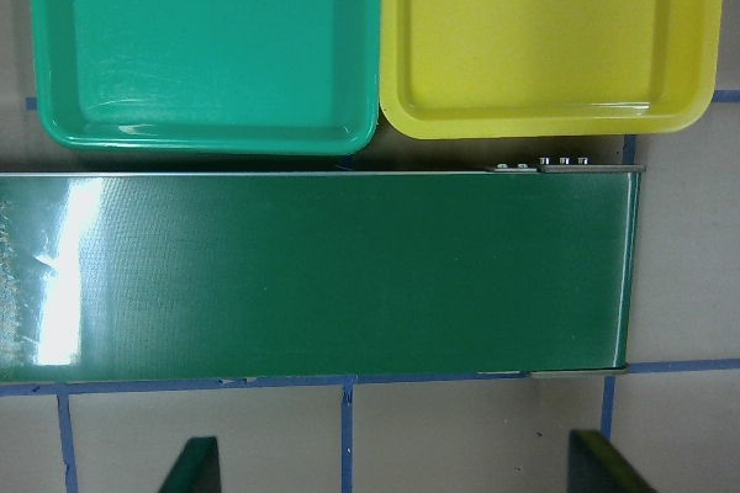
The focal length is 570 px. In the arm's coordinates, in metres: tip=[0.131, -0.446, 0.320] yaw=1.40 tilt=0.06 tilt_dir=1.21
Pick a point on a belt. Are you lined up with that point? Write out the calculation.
Belt: at (290, 270)
Spot straight below the gripper: (346, 278)
Error right in the picture ≈ -0.040 m
Error up in the picture ≈ 0.007 m
Picture right, in the arm's axes = (cos(yaw), sin(yaw)) = (cos(1.40), sin(1.40)) = (0.170, 0.985)
Picture up, in the arm's axes = (-sin(yaw), cos(yaw)) = (-0.985, 0.170)
Move = error right * picture right + error up * picture up = -0.040 * (0.170, 0.985) + 0.007 * (-0.985, 0.170) = (-0.014, -0.038) m
Goal = tip + move = (0.131, -0.446) + (-0.014, -0.038) = (0.117, -0.484) m
Length of the move = sqrt((-0.014)^2 + (-0.038)^2) = 0.040 m
Lined up (within 0.02 m)? 0.040 >= 0.02, so no
